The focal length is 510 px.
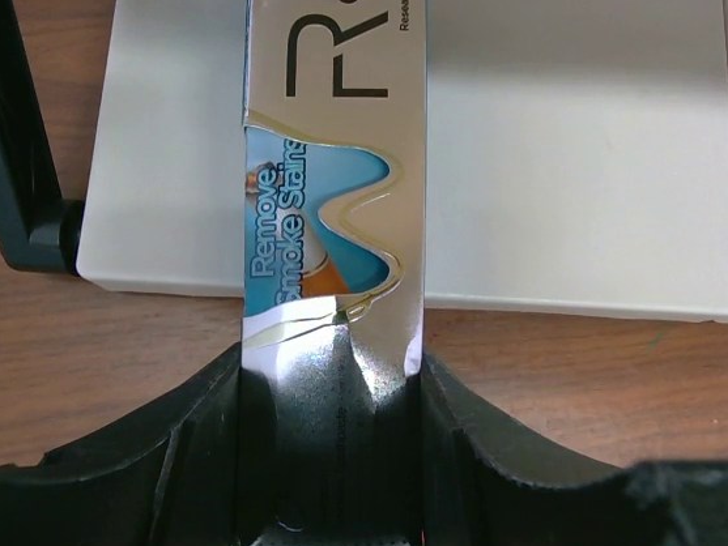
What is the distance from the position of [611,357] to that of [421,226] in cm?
12.0

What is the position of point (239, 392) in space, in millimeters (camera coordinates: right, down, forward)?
(-30, 29, 122)

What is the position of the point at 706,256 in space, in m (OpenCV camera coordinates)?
(0.122, -0.006, 0.180)

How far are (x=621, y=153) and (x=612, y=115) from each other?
1.5 centimetres

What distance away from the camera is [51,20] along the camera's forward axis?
0.202 metres

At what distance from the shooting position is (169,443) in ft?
0.262

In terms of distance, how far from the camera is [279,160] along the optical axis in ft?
0.412

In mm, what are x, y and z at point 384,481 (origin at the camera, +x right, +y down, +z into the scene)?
(5, 49, 118)

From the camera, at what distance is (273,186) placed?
12.5 centimetres

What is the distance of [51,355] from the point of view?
183mm

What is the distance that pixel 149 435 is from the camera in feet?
0.270

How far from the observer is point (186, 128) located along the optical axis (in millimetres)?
172

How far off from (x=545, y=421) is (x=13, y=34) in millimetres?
214

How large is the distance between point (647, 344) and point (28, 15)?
28.0 centimetres

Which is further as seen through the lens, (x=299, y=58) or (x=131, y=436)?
(x=299, y=58)

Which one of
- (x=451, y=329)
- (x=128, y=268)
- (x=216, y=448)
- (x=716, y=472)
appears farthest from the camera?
(x=451, y=329)

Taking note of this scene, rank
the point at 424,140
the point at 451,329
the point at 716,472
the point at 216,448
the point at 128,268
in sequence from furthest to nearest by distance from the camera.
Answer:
the point at 451,329, the point at 128,268, the point at 424,140, the point at 216,448, the point at 716,472

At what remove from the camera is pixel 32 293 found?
0.610 ft

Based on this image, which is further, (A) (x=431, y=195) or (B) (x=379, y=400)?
(A) (x=431, y=195)

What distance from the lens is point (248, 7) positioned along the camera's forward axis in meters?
0.131

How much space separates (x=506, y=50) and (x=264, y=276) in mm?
129

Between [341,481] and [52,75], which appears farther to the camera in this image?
[52,75]

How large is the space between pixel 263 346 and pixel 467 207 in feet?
0.298
